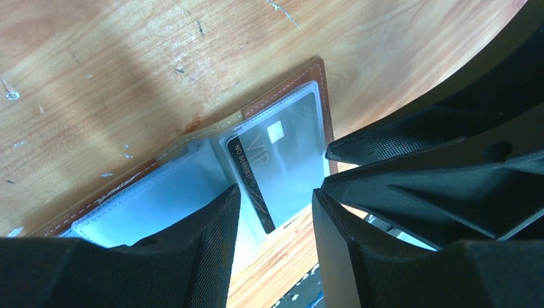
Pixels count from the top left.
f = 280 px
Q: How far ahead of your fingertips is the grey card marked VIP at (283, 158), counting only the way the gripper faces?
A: 1.0 inches.
